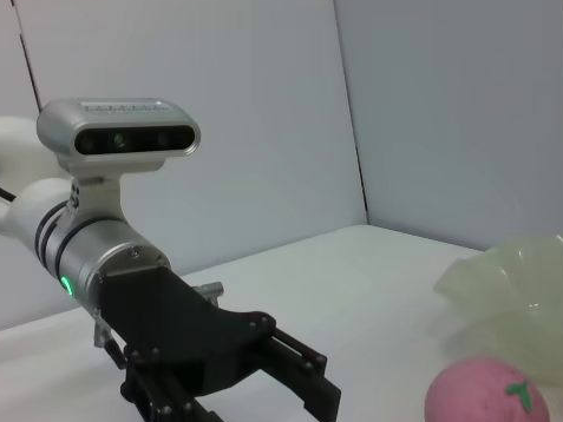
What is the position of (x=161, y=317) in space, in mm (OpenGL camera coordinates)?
(-63, -56, -373)

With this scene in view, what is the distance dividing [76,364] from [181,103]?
365mm

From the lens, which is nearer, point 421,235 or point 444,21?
point 444,21

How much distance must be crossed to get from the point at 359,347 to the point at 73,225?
26.4 centimetres

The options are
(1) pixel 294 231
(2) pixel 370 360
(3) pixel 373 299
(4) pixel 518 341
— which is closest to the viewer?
(4) pixel 518 341

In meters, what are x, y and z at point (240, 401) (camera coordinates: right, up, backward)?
(-0.031, -0.143, -0.537)

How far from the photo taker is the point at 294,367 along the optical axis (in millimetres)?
366

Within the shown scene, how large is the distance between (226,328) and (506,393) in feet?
0.504

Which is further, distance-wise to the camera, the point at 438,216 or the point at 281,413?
the point at 438,216

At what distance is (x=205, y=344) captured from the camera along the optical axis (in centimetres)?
35.5

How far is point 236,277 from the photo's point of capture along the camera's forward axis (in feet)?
2.832

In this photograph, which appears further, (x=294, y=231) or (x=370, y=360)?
(x=294, y=231)

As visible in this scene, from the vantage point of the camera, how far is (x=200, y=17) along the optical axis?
89.3 cm

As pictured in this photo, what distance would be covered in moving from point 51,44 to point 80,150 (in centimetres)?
48.7

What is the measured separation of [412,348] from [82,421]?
264 millimetres

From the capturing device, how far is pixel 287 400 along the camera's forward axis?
1.726 ft

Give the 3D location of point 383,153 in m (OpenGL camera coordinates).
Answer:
(0.133, 0.075, -0.935)

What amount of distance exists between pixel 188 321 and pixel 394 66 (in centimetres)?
57.4

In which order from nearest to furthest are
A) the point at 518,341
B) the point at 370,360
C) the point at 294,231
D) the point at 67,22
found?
the point at 518,341 → the point at 370,360 → the point at 67,22 → the point at 294,231

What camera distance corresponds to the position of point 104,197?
460mm

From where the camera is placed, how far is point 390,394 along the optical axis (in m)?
0.508

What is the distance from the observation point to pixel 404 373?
0.536 m

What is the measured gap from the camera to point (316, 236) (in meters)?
0.991
